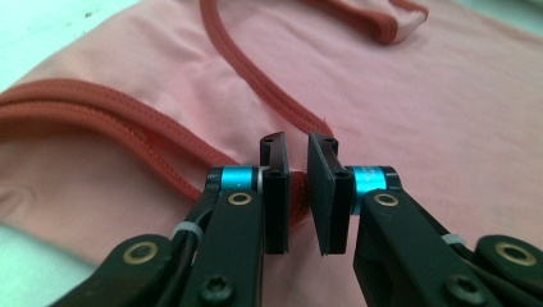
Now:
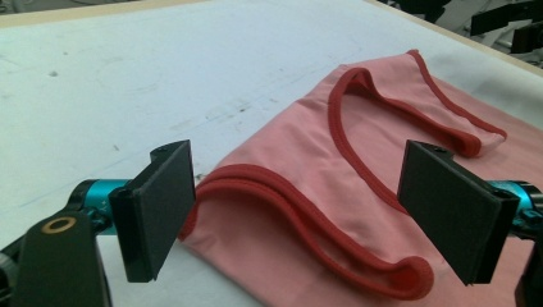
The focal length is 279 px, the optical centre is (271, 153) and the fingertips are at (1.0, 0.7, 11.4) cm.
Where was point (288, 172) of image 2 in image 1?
[125, 80]
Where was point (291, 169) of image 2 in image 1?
[132, 77]
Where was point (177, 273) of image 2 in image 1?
out of view
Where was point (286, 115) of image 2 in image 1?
[135, 9]
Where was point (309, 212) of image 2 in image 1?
[164, 132]
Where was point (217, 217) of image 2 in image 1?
[33, 164]
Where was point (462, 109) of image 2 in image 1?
out of view
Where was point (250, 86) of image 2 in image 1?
out of view
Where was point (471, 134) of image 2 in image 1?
[388, 16]
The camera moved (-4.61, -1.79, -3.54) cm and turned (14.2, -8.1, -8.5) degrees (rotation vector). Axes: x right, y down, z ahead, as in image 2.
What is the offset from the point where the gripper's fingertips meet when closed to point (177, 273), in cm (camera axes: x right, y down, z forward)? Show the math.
Match in image 1: out of view, so can't triangulate
Estimated depth ≈ 13.1 cm
Right of the camera = (x − centre x) × depth / focal length = (177 − 271) × 13.1 / 279 = -4.4 cm
Down from the camera = (y − centre y) × depth / focal length = (273 − 153) × 13.1 / 279 = 5.6 cm
Offset = (right, down, depth) − fingertips = (-4.4, 5.6, 13.1) − (1.0, 0.7, 11.4) = (-5.4, 4.9, 1.7) cm
Between the fingers? no
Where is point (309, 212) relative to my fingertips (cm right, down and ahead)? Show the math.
Match in image 1: (164, 132)
Lens distortion: small
With the camera's turn undone = (164, 132) rotated by (-14.2, 8.1, 8.5) degrees = (206, 189)
Disparity in x = 206 − 309 = -103 px
Pixels from centre = 206 − 271 = -65 px
Depth = (focal length × move right − pixels from centre × move ahead) / disparity = (279 × (-4.61) − (-65) × (-3.54)) / (-103) = (-1286.19 − 230.1) / (-103) = -1516.29 / (-103) = 14.7 cm
Right of the camera = (x − centre x) × depth / focal length = (309 − 271) × 14.7 / 279 = 2.0 cm
Down from the camera = (y − centre y) × depth / focal length = (212 − 153) × 14.7 / 279 = 3.1 cm
Offset = (right, down, depth) − fingertips = (2.0, 3.1, 14.7) − (1.0, 0.7, 11.4) = (1.0, 2.4, 3.3) cm
Between the fingers? no
